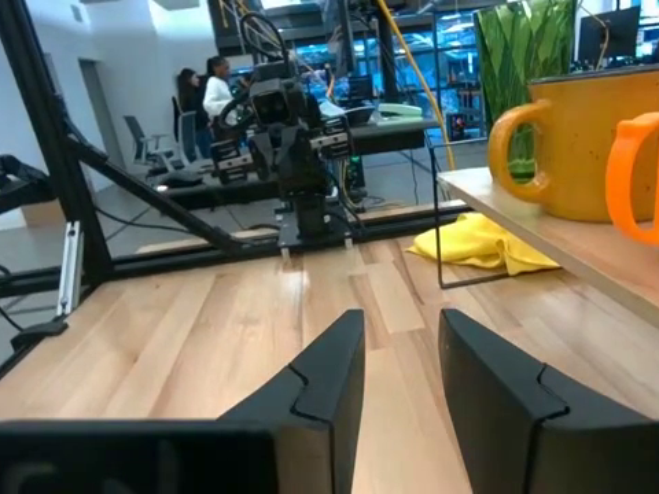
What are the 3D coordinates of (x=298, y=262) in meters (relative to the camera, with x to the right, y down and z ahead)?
(-0.048, 0.026, 0.727)

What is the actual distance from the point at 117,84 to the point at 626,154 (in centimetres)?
550.5

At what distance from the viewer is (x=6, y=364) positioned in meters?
0.553

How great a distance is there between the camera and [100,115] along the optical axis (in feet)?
16.105

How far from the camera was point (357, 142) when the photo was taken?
3.765ft

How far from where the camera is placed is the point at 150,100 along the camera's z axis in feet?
16.158

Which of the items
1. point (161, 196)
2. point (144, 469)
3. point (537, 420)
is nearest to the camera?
point (144, 469)

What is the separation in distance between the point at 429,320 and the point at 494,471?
43.0 centimetres

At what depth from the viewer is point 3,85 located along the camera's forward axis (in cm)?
467.7

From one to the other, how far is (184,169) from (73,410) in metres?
1.033

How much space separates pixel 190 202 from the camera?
1.180 metres

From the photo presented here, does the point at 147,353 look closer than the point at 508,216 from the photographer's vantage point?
No

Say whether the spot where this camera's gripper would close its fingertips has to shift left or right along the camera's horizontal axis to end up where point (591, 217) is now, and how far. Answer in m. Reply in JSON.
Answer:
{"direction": "right", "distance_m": 0.159}

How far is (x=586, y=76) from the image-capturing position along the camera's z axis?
0.265 meters

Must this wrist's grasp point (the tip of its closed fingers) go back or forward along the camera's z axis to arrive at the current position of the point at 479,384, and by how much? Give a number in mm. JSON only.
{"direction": "back", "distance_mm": 30}

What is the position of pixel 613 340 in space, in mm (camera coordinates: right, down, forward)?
(271, 90, 402)

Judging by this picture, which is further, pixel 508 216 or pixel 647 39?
pixel 647 39

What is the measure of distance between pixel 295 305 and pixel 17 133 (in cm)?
535.7

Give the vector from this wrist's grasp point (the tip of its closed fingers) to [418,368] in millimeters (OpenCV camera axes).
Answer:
(64, 94, 305)

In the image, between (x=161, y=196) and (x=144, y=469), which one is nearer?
(x=144, y=469)

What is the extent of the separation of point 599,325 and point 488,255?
0.197m

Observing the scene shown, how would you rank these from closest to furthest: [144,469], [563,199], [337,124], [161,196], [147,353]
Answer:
[144,469], [563,199], [147,353], [337,124], [161,196]

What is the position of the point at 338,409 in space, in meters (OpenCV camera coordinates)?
(0.001, 0.022, 0.061)

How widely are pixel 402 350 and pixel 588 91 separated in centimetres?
28.4

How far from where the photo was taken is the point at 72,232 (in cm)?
72.8

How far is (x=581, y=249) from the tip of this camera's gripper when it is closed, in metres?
0.201

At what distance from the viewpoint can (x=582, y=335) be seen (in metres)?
0.417
